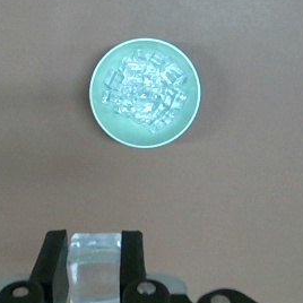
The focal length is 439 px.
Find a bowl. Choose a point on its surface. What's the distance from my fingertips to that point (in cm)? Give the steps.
Where the fingertips would meet: at (93, 254), depth ≈ 16.4 cm
Bowl: at (146, 95), depth ≈ 56.1 cm
Ahead = object depth − fingertip depth = 56.1 − 16.4 = 39.7 cm
Right of the fingertips ≈ 4.1 cm
Down from the fingertips ≈ -6.0 cm
Straight-line distance = √(ahead² + right² + down²) = √(39.7² + 4.1² + (-6.0)²) = 40.4 cm
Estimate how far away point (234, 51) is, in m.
0.573
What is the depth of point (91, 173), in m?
0.602
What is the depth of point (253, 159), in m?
0.592
